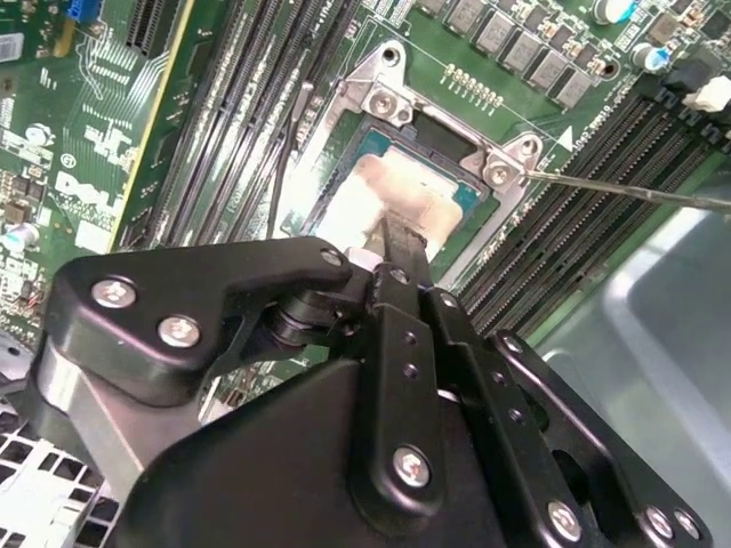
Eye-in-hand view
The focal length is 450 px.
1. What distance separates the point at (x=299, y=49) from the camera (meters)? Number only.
0.141
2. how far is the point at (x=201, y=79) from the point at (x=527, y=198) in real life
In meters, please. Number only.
0.119
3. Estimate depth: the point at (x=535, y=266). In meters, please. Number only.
0.177
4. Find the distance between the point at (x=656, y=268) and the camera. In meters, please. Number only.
0.169
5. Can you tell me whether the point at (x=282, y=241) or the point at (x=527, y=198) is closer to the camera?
point at (x=282, y=241)
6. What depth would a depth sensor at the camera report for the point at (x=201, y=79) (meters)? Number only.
0.143
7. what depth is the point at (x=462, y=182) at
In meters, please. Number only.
0.160
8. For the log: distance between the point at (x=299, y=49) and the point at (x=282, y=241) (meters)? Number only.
0.069
